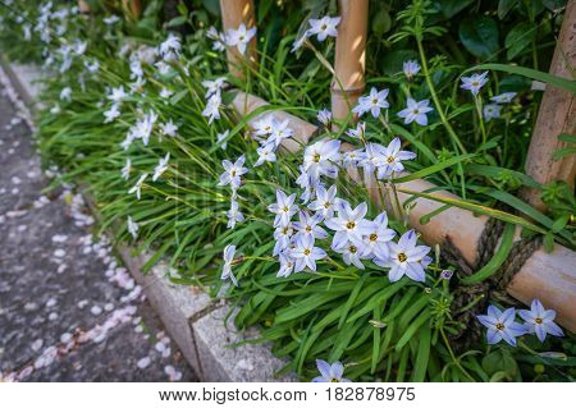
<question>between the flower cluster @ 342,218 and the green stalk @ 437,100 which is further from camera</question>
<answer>green stalk</answer>
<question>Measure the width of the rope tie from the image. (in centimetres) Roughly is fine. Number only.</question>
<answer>7</answer>
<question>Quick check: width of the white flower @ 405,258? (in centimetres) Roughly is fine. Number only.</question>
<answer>4</answer>
